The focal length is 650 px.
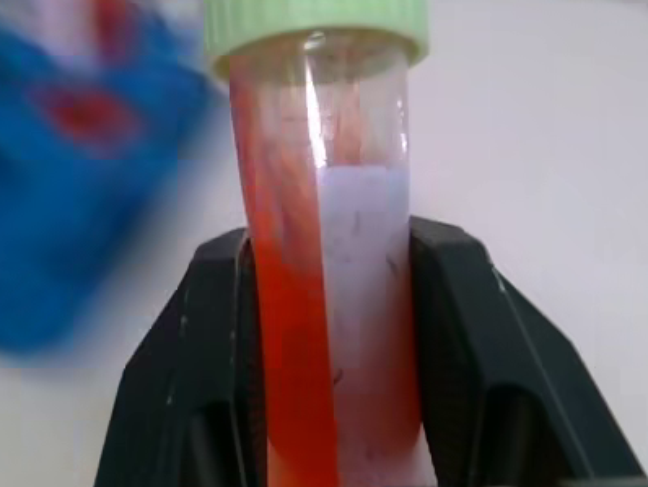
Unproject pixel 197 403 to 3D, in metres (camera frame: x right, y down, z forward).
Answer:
(-0.013, 0.016, 0.066)

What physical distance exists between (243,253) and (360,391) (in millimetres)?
24

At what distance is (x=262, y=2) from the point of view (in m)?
0.082

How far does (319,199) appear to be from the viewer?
3.38 inches

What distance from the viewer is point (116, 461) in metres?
0.062

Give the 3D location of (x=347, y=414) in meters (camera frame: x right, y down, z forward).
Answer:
(0.003, 0.023, 0.088)

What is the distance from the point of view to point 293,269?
87mm

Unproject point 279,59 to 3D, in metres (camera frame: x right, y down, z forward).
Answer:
(-0.006, -0.024, 0.084)

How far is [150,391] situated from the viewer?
67 mm

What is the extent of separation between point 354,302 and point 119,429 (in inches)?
1.39

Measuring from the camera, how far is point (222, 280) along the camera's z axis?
0.082 metres

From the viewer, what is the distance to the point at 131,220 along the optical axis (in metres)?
0.191

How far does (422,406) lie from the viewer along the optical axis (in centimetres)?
9.0

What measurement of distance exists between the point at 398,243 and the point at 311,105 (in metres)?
0.022

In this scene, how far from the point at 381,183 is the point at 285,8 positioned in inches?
1.00

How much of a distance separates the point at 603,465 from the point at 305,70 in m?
0.056

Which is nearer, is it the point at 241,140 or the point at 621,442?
the point at 621,442

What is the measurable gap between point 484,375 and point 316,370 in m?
0.027

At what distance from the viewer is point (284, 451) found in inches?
3.57
